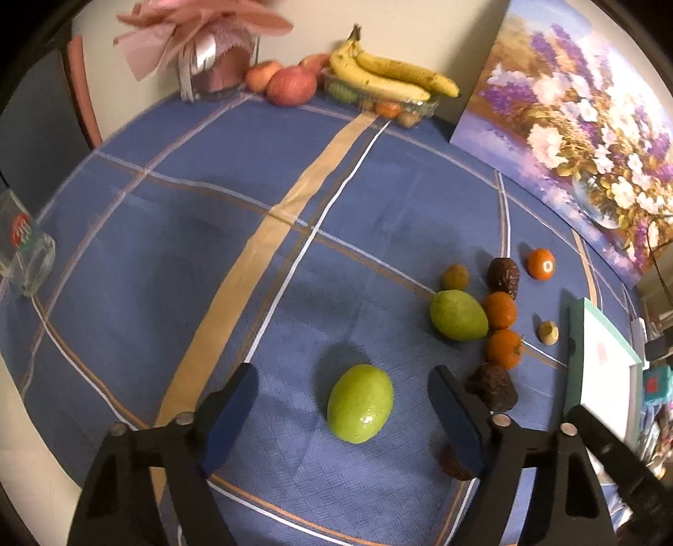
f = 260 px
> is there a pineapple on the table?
No, no pineapple
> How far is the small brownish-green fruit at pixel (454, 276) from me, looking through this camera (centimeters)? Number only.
20.2
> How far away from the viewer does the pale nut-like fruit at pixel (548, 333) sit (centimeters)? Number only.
20.3
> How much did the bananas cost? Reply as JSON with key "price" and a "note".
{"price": null, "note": "can't tell the price from the photo"}
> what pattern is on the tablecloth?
Crossing stripes, like a large plaid
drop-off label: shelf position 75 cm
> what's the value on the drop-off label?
The drop-off label says 75 cm.
